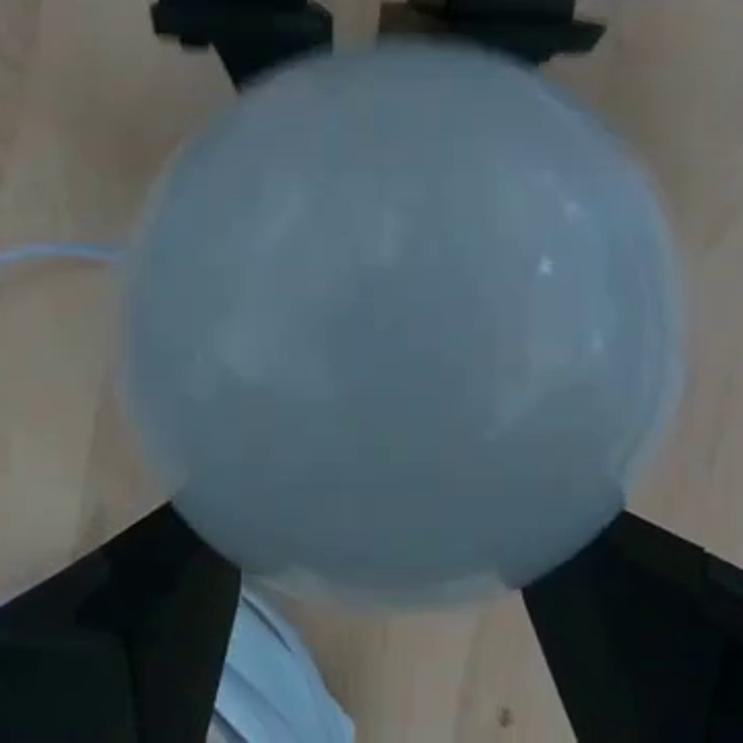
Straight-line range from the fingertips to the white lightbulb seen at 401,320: 5 cm.
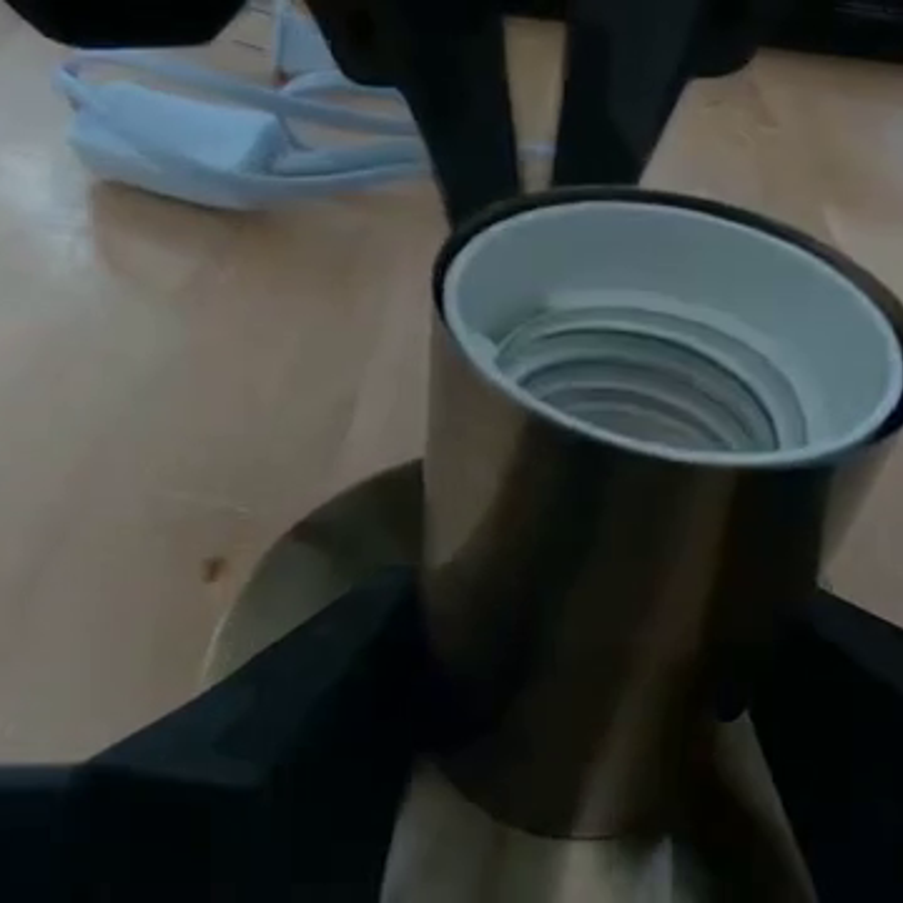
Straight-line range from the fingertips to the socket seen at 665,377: 3 cm.
